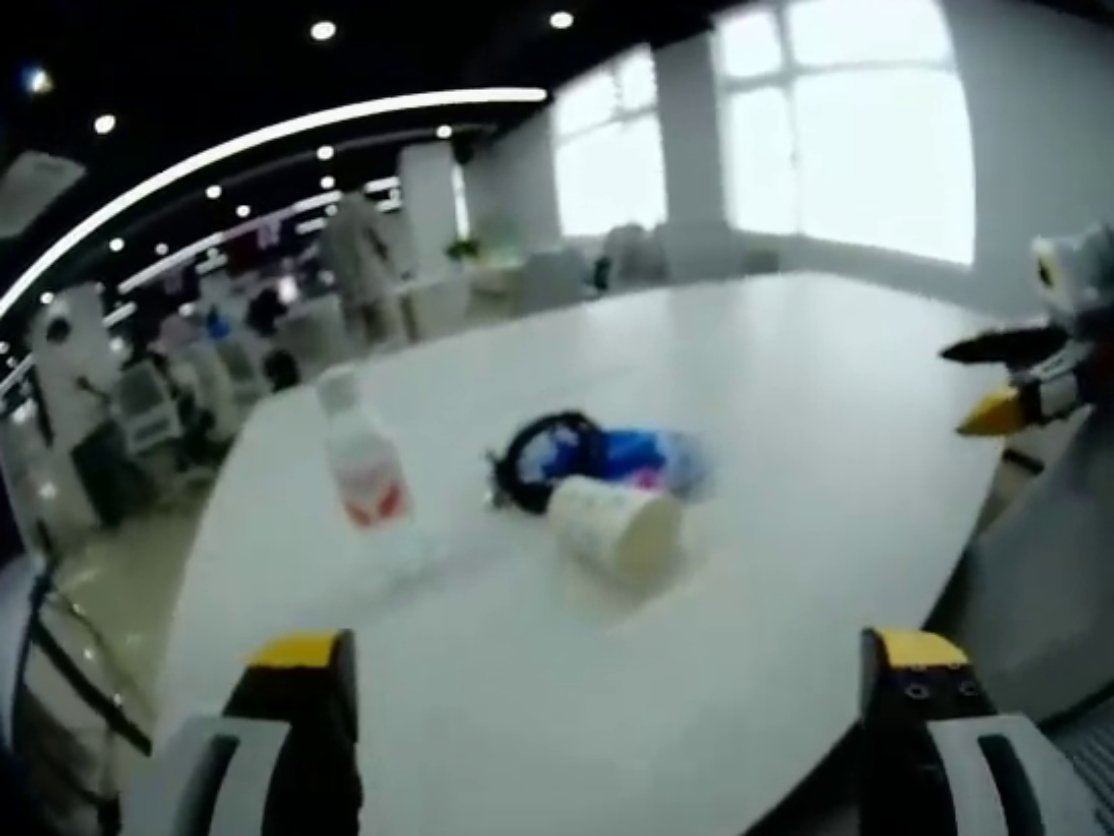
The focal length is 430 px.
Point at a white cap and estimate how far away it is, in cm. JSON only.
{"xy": [338, 385], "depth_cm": 25.3}
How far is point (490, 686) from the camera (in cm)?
23.8
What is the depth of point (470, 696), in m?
0.231
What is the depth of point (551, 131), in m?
3.904
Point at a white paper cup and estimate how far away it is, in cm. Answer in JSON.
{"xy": [623, 527], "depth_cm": 27.9}
